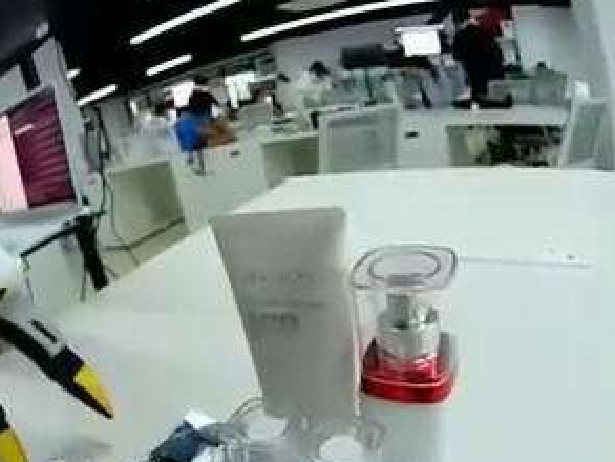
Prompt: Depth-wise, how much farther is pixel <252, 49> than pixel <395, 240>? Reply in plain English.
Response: Around 4.57 meters deeper.

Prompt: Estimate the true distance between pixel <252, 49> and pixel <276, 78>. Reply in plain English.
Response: roughly 0.50 meters

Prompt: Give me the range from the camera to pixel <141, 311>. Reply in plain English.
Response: Approximately 0.58 meters.

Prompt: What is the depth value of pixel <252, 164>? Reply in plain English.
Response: The camera is 2.77 meters from pixel <252, 164>.

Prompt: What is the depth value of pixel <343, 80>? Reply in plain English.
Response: 5.05 meters from the camera.

